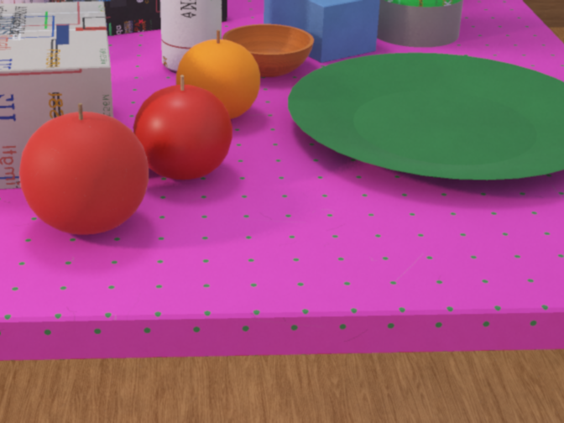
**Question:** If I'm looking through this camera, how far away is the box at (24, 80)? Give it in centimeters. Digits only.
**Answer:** 66.1

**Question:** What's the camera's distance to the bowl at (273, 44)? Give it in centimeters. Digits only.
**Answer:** 93.2

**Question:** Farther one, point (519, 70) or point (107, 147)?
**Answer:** point (519, 70)

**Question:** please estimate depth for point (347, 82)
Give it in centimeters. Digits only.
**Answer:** 85.7

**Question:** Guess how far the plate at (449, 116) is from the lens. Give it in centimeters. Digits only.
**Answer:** 82.2

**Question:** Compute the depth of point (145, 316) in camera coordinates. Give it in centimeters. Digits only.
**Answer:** 57.0

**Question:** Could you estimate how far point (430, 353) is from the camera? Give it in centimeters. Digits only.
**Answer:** 212.3

